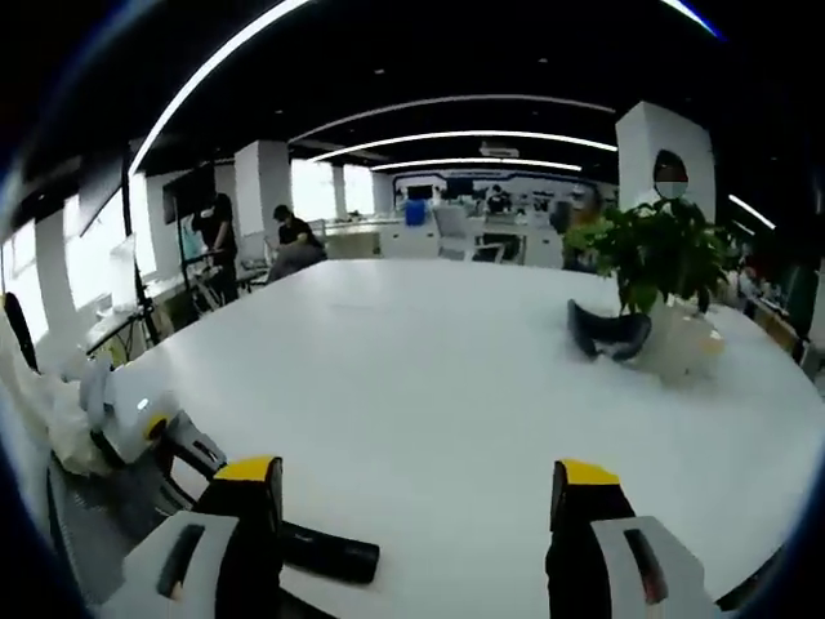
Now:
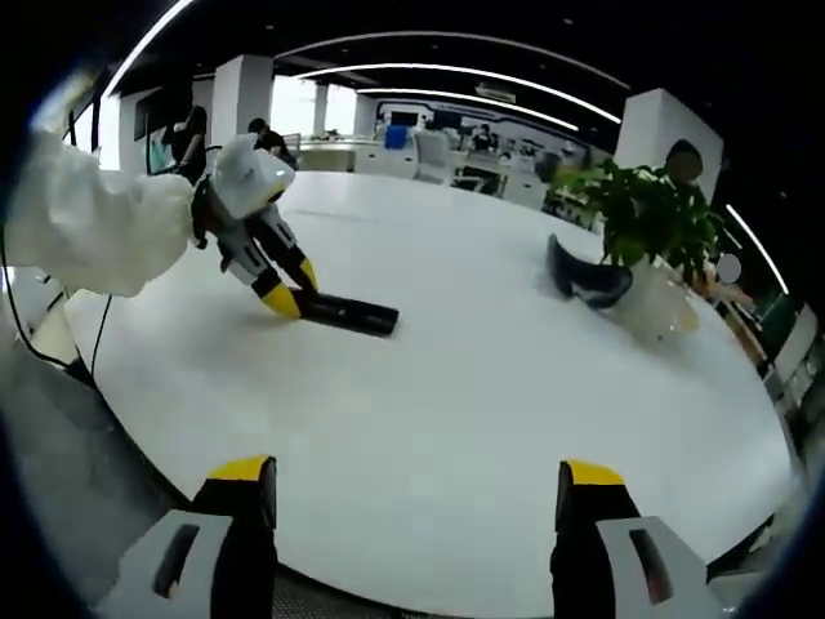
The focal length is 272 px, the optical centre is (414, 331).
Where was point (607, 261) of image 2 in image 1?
[626, 311]
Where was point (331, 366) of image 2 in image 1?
[377, 455]
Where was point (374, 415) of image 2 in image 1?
[417, 495]
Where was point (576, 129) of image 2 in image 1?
[580, 169]
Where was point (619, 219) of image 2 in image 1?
[629, 267]
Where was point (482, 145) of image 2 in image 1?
[497, 206]
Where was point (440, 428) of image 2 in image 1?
[475, 502]
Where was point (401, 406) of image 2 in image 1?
[440, 486]
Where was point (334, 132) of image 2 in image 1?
[356, 213]
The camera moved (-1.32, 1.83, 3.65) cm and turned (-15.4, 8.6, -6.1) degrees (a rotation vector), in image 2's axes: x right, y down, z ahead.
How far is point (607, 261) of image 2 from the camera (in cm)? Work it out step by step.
Same point in image 1: (626, 311)
Lens distortion: too large to triangulate
Depth by eye ≈ 41.5 cm
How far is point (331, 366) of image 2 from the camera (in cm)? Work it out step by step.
Same point in image 1: (377, 455)
Lens distortion: too large to triangulate
Depth by eye ≈ 24.8 cm
